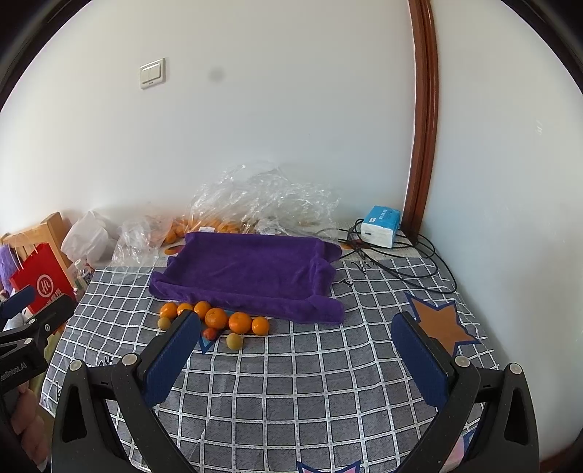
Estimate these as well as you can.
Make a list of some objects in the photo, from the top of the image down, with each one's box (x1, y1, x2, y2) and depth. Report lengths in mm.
1. clear plastic bag: [186, 163, 339, 241]; 618 mm
2. clear plastic bag: [111, 215, 173, 266]; 513 mm
3. black cable: [337, 219, 457, 295]; 574 mm
4. purple towel: [149, 232, 344, 323]; 466 mm
5. orange fruit: [193, 301, 211, 321]; 371 mm
6. orange fruit: [159, 302, 177, 320]; 362 mm
7. orange fruit: [204, 308, 228, 330]; 352 mm
8. orange fruit: [228, 312, 252, 334]; 350 mm
9. orange fruit: [251, 317, 269, 336]; 351 mm
10. small yellow-green fruit: [157, 317, 171, 331]; 346 mm
11. orange fruit: [202, 327, 218, 341]; 335 mm
12. small yellow-green fruit: [226, 333, 243, 350]; 325 mm

